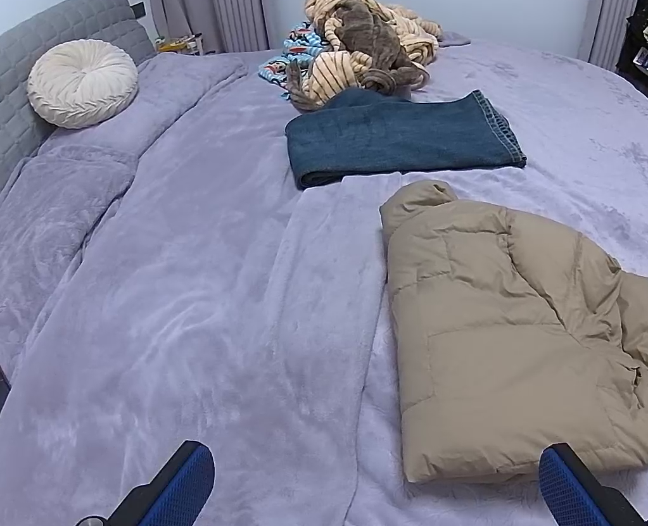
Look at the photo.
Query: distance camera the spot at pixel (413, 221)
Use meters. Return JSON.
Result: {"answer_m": 0.449}
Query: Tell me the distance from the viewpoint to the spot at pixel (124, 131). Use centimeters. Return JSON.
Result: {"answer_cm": 96.0}
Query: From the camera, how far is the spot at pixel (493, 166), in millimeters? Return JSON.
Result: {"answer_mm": 668}
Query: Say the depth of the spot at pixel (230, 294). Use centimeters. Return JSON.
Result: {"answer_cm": 50.6}
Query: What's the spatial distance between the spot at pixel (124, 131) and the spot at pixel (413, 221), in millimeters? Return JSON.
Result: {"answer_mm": 905}
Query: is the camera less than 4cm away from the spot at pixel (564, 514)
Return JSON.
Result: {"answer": false}
